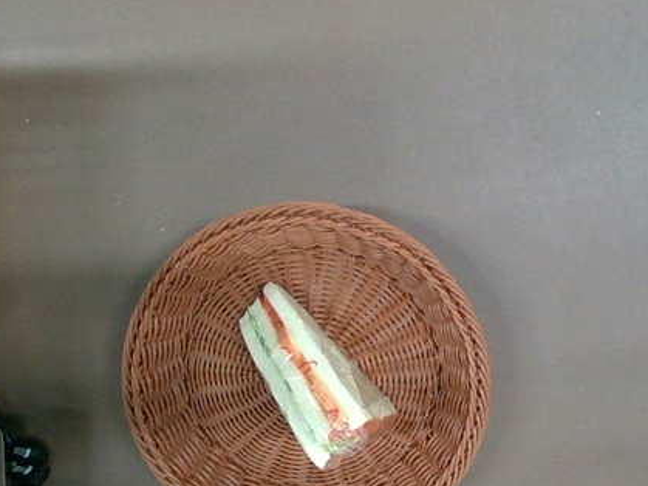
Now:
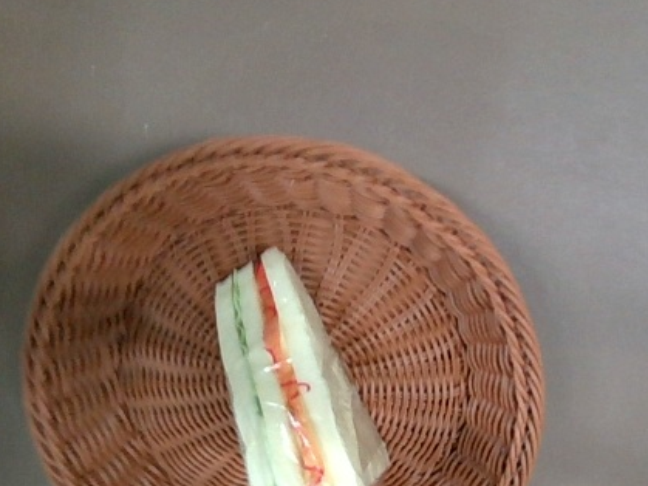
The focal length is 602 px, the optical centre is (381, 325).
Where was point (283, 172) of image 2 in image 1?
[260, 231]
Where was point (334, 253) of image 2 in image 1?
[311, 274]
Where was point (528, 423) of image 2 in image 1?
[475, 349]
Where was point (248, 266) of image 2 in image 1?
[256, 301]
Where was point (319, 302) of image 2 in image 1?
[311, 310]
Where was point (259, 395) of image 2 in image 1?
[285, 378]
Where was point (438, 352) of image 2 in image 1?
[404, 321]
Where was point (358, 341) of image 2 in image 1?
[346, 329]
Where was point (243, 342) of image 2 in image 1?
[266, 349]
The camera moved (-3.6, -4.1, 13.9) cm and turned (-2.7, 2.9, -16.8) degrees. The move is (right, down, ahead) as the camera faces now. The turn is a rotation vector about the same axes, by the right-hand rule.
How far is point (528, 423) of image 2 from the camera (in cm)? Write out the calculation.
Match in image 1: (475, 349)
Lens distortion: small
Without the rotation = (475, 349) rotated by (2.7, -2.9, 16.8) degrees = (438, 342)
Shift in x = 438 - 528 = -90 px
Pixels from centre = 438 - 381 = 57 px
Depth = (focal length * move right - pixels from centre * move ahead) / shift = (602 * (-3.6) - 57 * 13.9) / (-90) = (-2167.2 - 792.3) / (-90) = -2959.5 / (-90) = 32.9 cm
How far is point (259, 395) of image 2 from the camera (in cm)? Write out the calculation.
Match in image 1: (285, 378)
Lens distortion: small
Without the rotation = (285, 378) rotated by (2.7, -2.9, 16.8) degrees = (247, 316)
Shift in y = 316 - 395 = -79 px
Pixels from centre = 316 - 325 = -9 px
Depth = (focal length * move down - pixels from centre * move ahead) / shift = (602 * (-4.1) - (-9) * 13.9) / (-79) = (-2468.2 - (-125.1)) / (-79) = -2343.1 / (-79) = 29.7 cm
